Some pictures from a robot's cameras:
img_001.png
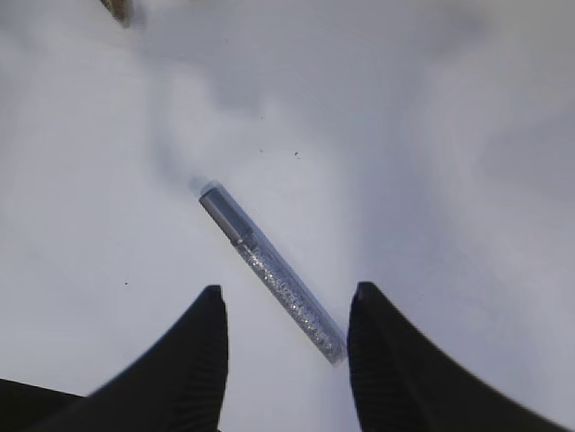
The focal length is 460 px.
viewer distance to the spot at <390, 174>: 25 cm
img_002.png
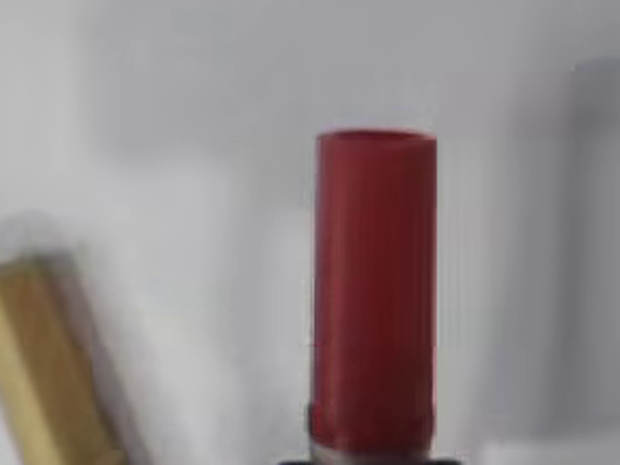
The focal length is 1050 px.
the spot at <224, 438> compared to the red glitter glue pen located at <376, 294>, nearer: The red glitter glue pen located at <376, 294>
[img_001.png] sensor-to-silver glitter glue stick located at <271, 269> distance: 26 cm
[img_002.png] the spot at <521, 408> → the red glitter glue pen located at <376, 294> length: 5 cm
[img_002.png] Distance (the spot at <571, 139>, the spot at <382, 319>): 4 cm
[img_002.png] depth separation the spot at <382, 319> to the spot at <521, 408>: 4 cm
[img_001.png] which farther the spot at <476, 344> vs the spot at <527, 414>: The spot at <476, 344>
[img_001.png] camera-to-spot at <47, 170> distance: 25 cm
